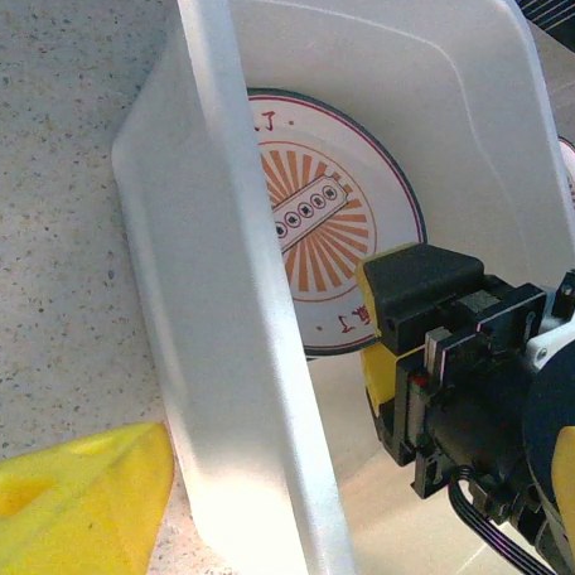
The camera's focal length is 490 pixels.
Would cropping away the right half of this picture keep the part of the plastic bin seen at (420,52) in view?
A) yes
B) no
B
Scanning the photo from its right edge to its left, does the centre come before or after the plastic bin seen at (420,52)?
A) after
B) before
A
